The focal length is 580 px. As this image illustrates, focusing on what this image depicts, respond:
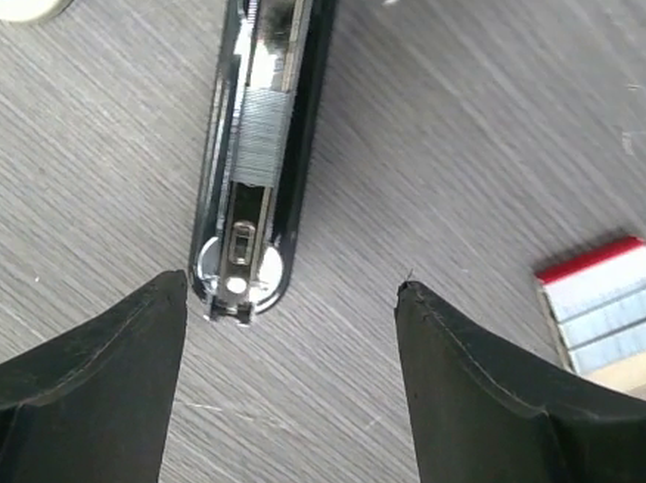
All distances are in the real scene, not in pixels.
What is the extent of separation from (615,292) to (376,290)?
0.279 feet

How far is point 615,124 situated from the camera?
7.80 inches

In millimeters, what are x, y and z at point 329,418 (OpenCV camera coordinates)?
(2, 72, 238)

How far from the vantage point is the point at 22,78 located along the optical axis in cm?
18.1

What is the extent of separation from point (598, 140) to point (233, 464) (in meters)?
0.189

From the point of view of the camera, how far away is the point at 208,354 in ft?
0.734

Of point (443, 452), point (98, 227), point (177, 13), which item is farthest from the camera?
point (98, 227)

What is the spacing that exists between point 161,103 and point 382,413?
14.8 centimetres

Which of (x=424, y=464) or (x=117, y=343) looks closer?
(x=117, y=343)

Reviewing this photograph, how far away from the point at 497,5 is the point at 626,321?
124 mm

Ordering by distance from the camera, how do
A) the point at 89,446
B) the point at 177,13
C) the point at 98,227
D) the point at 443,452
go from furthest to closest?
the point at 98,227 > the point at 177,13 > the point at 443,452 > the point at 89,446

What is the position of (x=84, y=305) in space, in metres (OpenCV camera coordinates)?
(-0.089, 0.024, 0.213)

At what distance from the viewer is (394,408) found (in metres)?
0.237

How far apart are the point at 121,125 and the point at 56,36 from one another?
34mm

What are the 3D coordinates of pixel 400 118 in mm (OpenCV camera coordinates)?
(26, -41, 193)

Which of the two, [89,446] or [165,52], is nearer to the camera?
[89,446]

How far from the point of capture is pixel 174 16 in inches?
6.98

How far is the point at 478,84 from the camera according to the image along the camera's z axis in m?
0.191

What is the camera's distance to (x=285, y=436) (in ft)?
0.787

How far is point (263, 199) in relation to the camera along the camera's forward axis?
0.571 ft

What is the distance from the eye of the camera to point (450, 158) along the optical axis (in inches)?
7.85

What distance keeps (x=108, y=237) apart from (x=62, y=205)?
0.019m

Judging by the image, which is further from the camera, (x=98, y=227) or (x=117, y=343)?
(x=98, y=227)
